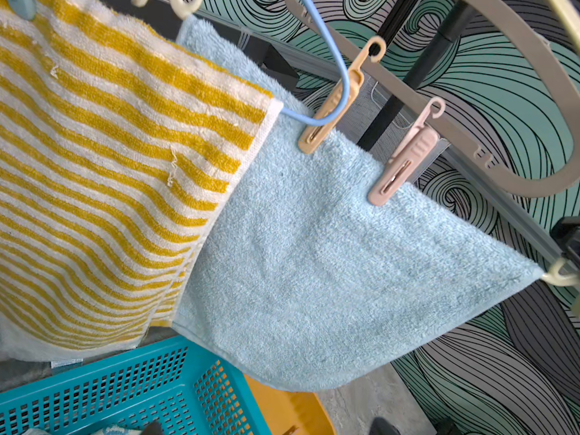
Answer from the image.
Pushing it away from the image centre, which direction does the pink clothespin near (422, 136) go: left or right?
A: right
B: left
A
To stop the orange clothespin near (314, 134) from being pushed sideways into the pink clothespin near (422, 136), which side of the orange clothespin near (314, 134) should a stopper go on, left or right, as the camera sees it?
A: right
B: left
A
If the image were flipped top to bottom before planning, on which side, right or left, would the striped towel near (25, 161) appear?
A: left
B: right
A
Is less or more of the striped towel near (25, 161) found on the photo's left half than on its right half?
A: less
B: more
B
